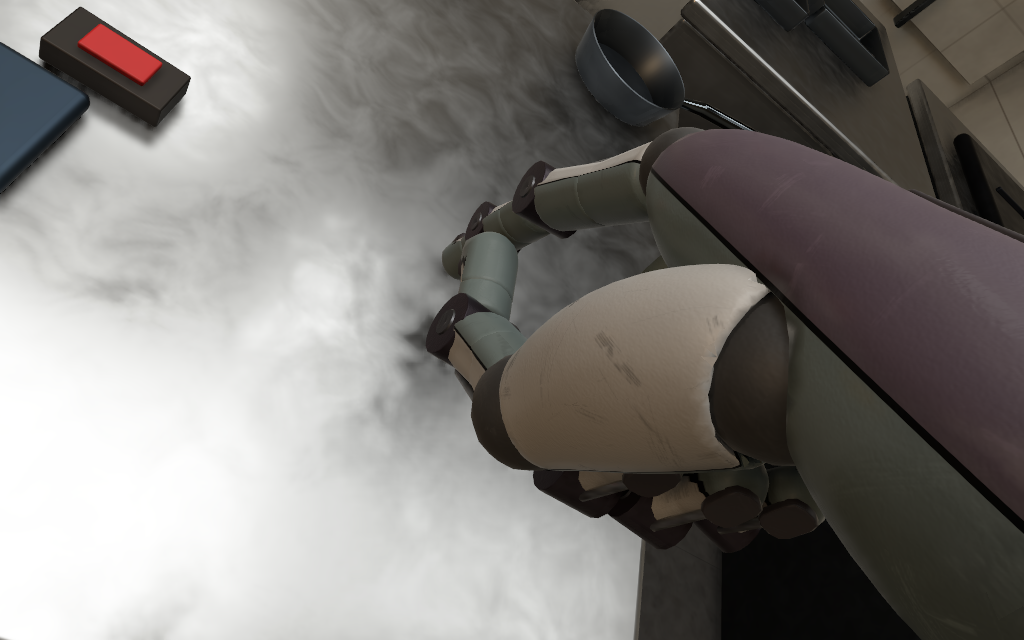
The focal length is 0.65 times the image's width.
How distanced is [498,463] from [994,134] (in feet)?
10.419

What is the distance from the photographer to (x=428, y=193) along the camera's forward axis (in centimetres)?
68.5

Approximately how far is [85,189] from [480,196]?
36.7 cm

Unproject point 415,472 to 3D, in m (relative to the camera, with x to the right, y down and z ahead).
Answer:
(-0.077, 0.121, 0.539)

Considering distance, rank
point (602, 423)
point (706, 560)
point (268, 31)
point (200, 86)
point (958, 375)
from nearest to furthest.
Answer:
point (958, 375) < point (602, 423) < point (200, 86) < point (268, 31) < point (706, 560)

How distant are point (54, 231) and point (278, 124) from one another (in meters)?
0.216

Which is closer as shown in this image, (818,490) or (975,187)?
(818,490)

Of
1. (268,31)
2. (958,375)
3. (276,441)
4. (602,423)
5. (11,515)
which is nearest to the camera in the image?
(958,375)

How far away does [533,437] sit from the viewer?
11.2 centimetres

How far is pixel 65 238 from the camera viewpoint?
0.463m

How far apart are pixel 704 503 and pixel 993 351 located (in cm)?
7.4

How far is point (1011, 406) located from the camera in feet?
0.185

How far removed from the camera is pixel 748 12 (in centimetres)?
153.3

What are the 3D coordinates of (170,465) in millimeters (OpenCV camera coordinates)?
(-221, 94, 439)

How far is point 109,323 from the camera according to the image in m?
0.455

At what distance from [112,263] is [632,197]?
45.3cm

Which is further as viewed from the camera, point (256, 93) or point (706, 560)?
point (706, 560)

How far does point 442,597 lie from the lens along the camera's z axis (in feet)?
1.662

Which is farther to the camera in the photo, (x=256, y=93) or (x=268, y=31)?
(x=268, y=31)

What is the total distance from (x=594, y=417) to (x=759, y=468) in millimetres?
47

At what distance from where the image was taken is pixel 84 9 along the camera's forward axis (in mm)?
523

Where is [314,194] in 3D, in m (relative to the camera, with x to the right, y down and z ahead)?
(-0.175, -0.111, 0.601)

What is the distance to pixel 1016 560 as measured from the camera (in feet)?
0.175
